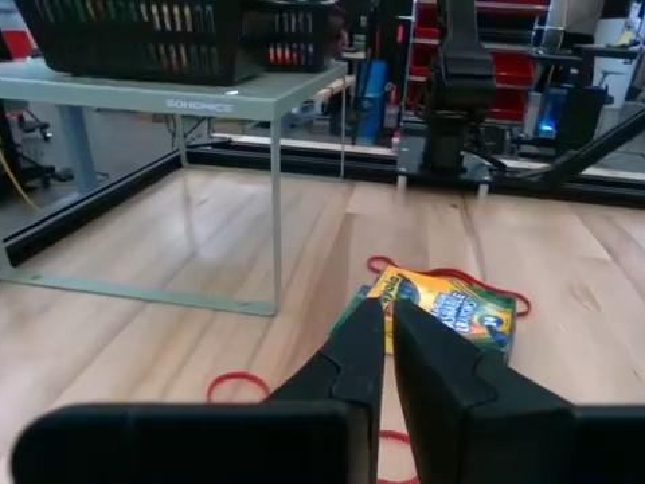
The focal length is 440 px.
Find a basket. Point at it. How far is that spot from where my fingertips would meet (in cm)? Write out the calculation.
Where the fingertips would meet: pixel (389, 321), depth ≈ 11.0 cm
Basket: pixel (167, 41), depth ≈ 27.2 cm
Ahead = object depth - fingertip depth = 27.2 - 11.0 = 16.2 cm
Right of the fingertips ≈ -12.5 cm
Down from the fingertips ≈ -14.8 cm
Total distance = √(ahead² + right² + down²) = √(16.2² + (-12.5)² + (-14.8)²) = 25.3 cm
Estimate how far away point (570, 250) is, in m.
0.443
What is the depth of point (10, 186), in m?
2.346
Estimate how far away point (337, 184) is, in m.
0.578
